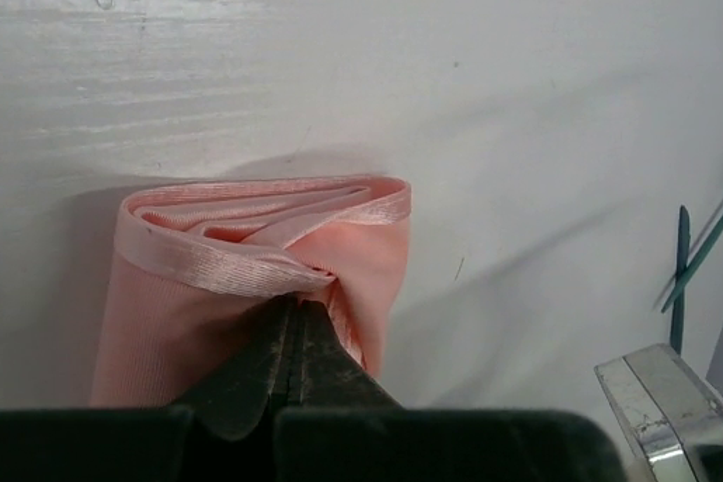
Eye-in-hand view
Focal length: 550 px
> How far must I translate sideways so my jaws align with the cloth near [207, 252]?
Left: 0.7 in
